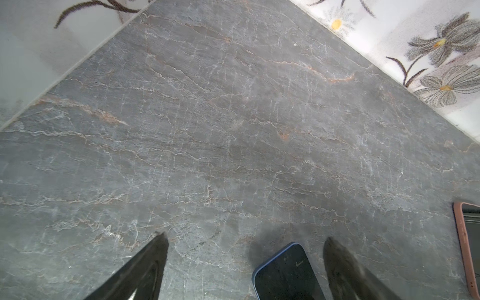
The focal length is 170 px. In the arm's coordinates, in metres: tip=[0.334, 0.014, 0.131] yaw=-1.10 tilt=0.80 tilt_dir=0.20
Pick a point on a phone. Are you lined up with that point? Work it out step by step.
Phone: at (284, 279)
Spot straight below the gripper: (216, 221)
Error right in the picture ≈ 0.072 m
Error up in the picture ≈ -0.055 m
Picture right, in the arm's axes = (cos(yaw), sin(yaw)) = (cos(-1.10), sin(-1.10)) = (0.454, -0.891)
Picture up, in the arm's axes = (-sin(yaw), cos(yaw)) = (0.891, 0.454)
Move = error right × picture right + error up × picture up = 0.072 × (0.454, -0.891) + (-0.055) × (0.891, 0.454) = (-0.016, -0.089) m
Goal = tip + move = (0.334, 0.014) + (-0.016, -0.089) = (0.318, -0.075) m
Distance to move = √((-0.016)² + (-0.089)²) = 0.090 m
Lined up (within 0.02 m)? 0.090 ≥ 0.02, so no
